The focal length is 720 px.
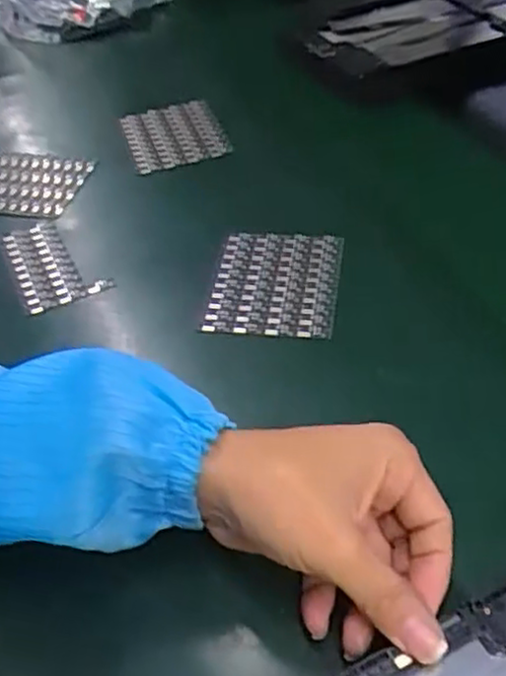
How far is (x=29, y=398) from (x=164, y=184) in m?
0.37

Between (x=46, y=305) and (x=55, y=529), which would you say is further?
(x=46, y=305)

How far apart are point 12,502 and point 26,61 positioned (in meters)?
0.68

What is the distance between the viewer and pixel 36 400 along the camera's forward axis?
0.975ft

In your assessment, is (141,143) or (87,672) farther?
(141,143)

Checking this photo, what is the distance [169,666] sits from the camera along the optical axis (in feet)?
1.00

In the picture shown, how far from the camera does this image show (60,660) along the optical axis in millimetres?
311

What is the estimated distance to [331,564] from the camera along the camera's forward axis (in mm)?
270

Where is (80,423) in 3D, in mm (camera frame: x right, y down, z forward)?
(-68, 34, 280)

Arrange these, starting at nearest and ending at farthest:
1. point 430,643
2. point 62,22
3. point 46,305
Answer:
point 430,643 < point 46,305 < point 62,22

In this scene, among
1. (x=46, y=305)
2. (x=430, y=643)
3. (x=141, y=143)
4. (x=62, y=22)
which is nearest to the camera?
(x=430, y=643)

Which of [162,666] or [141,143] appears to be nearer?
[162,666]

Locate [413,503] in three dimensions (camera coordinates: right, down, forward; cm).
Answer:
(6.6, 6.8, 29.3)

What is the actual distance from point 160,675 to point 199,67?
753 millimetres

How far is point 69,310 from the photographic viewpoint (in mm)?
479

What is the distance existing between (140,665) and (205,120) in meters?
0.47

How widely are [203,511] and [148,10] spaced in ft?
2.40

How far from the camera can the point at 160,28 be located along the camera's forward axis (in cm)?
86.7

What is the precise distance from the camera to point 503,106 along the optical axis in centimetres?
69.9

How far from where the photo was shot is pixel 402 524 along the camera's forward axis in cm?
30.2

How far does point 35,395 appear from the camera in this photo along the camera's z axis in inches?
11.84

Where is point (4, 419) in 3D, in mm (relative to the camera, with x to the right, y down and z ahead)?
(-105, 35, 299)

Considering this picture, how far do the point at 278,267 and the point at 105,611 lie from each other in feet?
0.93
